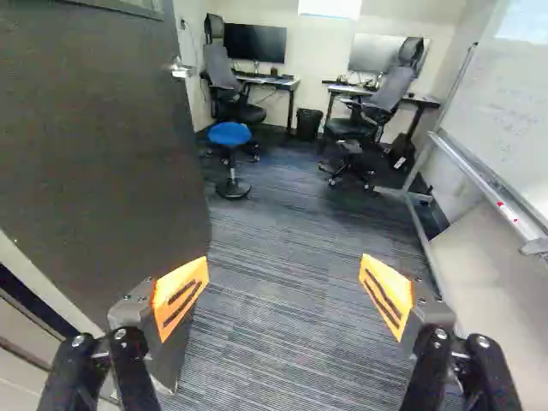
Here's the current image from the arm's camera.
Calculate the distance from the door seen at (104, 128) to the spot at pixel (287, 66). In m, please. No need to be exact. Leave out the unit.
3.00
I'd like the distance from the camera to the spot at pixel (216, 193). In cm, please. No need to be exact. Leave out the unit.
183
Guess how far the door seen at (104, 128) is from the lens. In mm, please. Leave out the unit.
403
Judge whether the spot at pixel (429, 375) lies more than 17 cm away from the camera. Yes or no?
no
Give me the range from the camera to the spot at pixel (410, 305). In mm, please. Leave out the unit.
118
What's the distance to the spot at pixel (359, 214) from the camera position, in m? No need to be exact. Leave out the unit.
1.76
